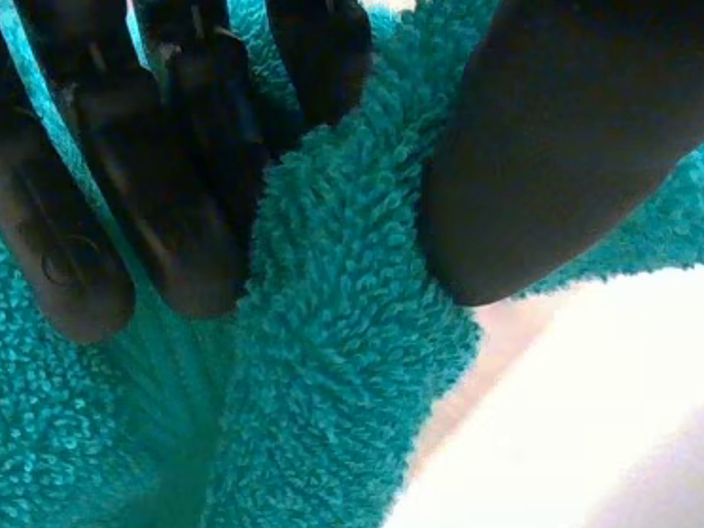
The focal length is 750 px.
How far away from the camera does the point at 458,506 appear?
50.8 centimetres

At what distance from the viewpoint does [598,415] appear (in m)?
0.472

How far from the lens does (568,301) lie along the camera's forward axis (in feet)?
2.283

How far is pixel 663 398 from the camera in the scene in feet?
1.425

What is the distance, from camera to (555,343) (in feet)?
2.073

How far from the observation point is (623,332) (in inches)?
21.67

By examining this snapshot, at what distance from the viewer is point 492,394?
0.644 m

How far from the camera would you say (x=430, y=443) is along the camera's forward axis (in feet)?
2.139

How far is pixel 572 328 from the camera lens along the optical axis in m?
0.632
